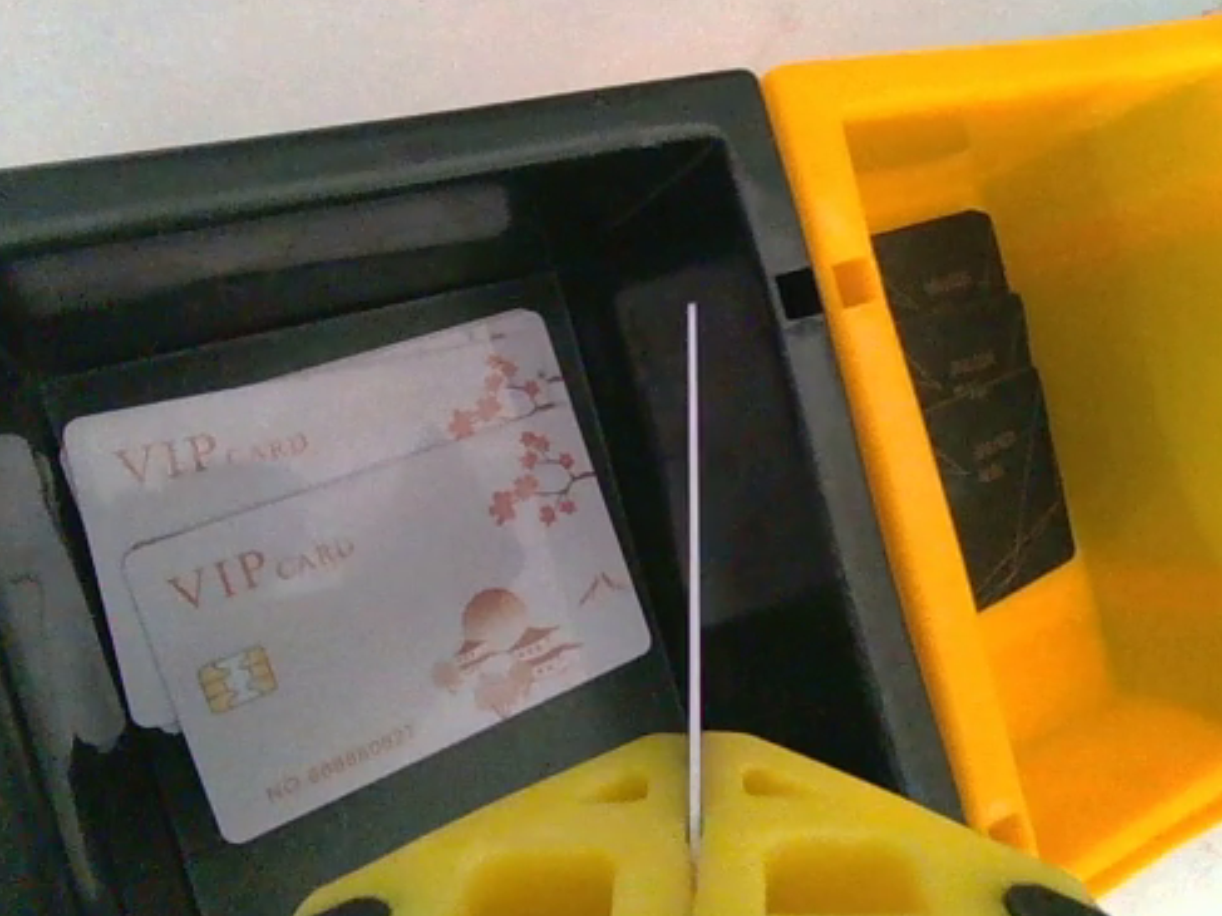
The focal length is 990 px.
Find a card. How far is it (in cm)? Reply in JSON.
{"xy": [365, 621], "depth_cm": 17.9}
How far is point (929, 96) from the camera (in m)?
0.157
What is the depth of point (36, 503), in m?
0.153
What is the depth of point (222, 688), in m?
0.168
